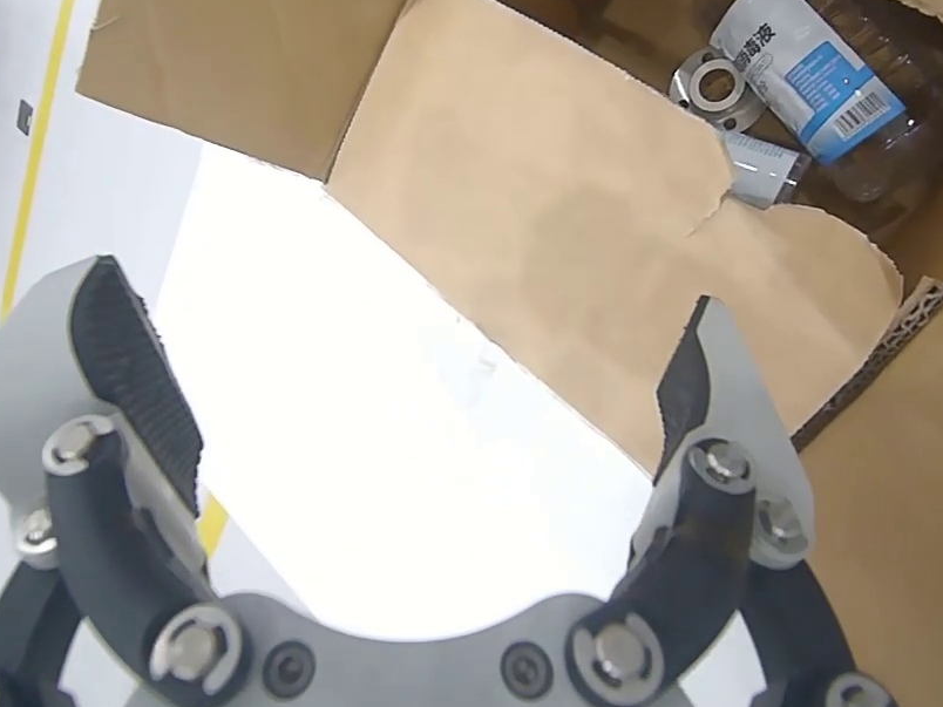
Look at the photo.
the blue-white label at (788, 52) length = 3.6 inches
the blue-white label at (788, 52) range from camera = 10.5 inches
